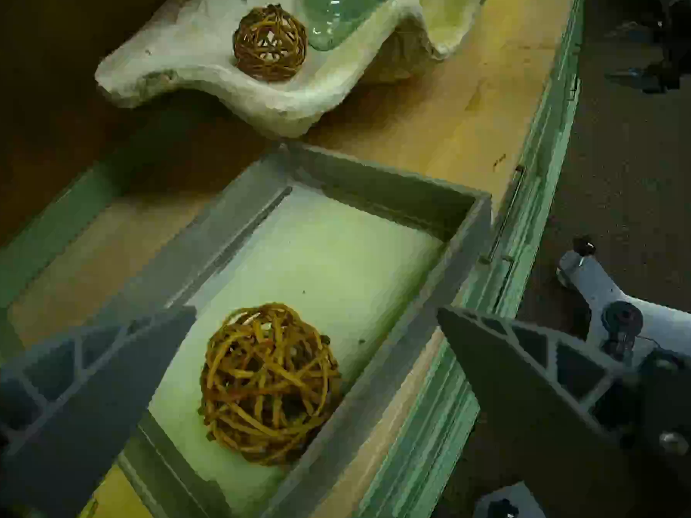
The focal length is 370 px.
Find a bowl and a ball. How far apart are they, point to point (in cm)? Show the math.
Bowl: pixel (191, 40), depth ≈ 39.3 cm
Ball: pixel (270, 383), depth ≈ 17.8 cm
Difference in the image plane ≈ 29.0 cm
Depth difference = 39.3 - 17.8 = 21.5 cm
Straight-line distance = √(difference in the image plane² + depth difference²) = √(29.0² + 21.5²) = 36.1 cm
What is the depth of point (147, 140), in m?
0.510
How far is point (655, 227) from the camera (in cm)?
99.7
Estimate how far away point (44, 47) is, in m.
0.393
